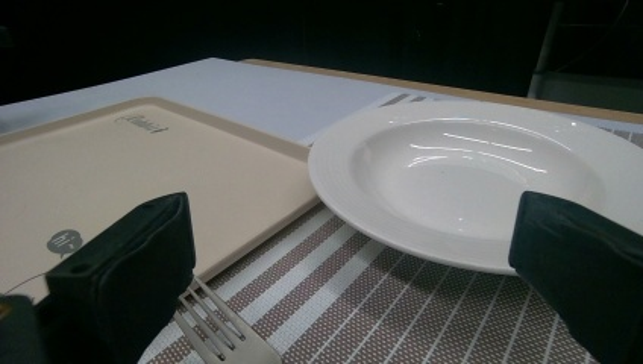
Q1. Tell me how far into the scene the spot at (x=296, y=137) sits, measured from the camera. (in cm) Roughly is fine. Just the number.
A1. 35

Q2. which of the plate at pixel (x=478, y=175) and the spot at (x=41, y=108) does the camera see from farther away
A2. spot at (x=41, y=108)

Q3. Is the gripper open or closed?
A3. The gripper is open.

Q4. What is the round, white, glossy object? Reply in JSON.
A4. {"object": "plate"}

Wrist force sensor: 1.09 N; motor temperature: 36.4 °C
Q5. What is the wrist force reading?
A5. The wrist force sensor reads 1.09 N.

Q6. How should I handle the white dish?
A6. Grip it gently by the rim and keep it level, since it looks breakable.

